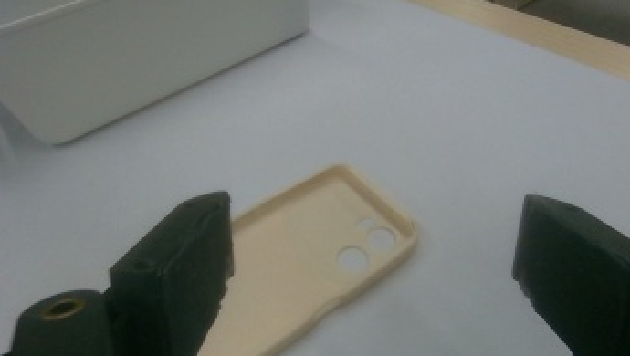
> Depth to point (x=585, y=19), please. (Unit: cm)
169.8
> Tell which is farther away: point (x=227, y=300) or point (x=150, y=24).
point (x=150, y=24)
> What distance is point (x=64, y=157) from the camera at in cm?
31.1
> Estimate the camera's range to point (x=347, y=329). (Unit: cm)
19.5
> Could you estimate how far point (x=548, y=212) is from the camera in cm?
8.2
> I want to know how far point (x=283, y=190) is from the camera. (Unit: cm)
25.3
